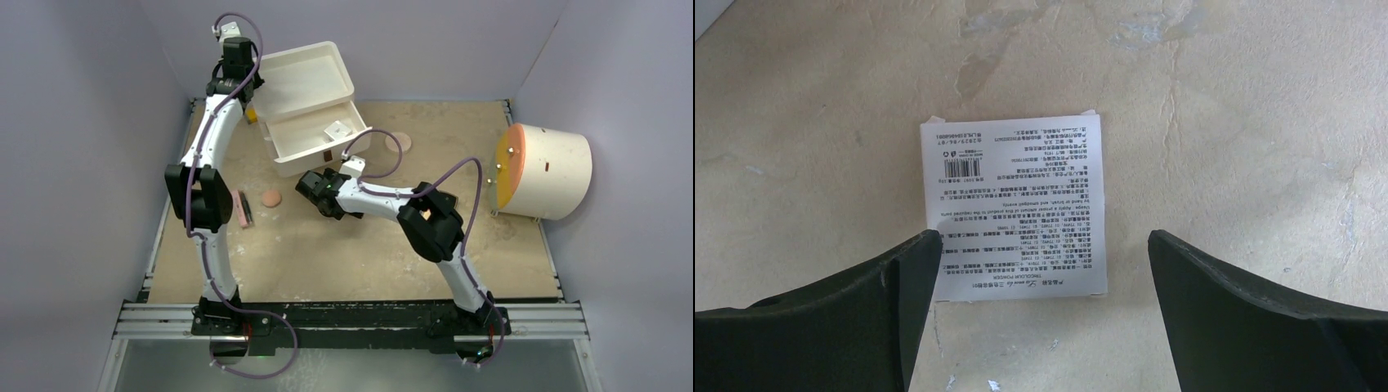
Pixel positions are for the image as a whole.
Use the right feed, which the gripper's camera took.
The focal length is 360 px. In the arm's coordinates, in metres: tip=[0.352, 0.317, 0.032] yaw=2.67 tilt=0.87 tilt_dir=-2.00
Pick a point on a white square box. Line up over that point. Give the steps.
White square box: at (1018, 209)
Where the gripper would land: (1046, 232)
Error right in the picture ≈ -0.014 m
Error up in the picture ≈ 0.011 m
Picture right, in the arm's axes = (cos(yaw), sin(yaw)) = (cos(2.67), sin(2.67)) = (-0.891, 0.454)
Picture up, in the arm's axes = (-sin(yaw), cos(yaw)) = (-0.454, -0.891)
Move = error right × picture right + error up × picture up = -0.014 × (-0.891, 0.454) + 0.011 × (-0.454, -0.891) = (0.007, -0.016) m
New position = tip + move = (0.352, 0.317) + (0.007, -0.016) = (0.359, 0.301) m
Length of the move = √(0.007² + (-0.016)²) = 0.017 m
Lined up before moving (within 0.02 m)? 0.017 < 0.02, so yes
